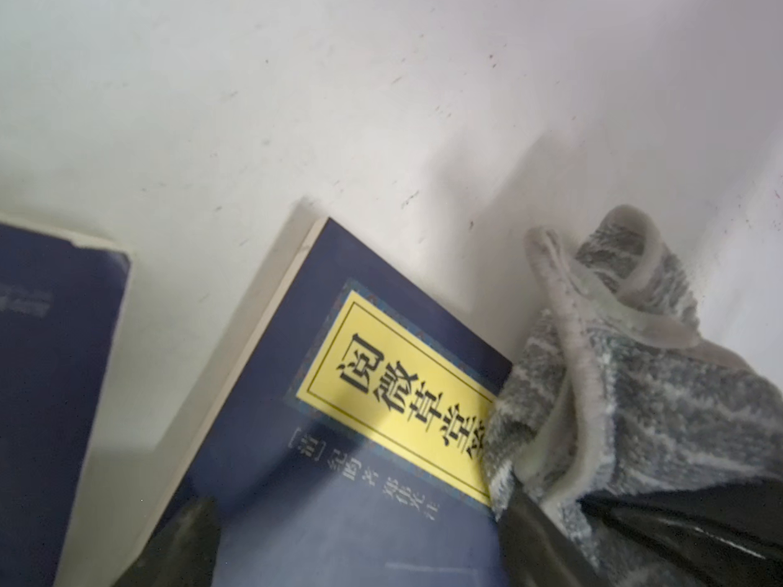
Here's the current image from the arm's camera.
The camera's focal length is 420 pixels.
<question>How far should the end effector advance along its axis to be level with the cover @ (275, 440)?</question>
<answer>roughly 20 millimeters</answer>
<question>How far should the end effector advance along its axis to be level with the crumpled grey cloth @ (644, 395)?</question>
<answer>roughly 37 millimeters</answer>
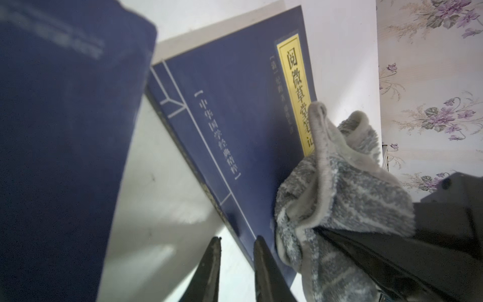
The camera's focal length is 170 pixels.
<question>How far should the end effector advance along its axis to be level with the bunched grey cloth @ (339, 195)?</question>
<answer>roughly 27 millimeters</answer>
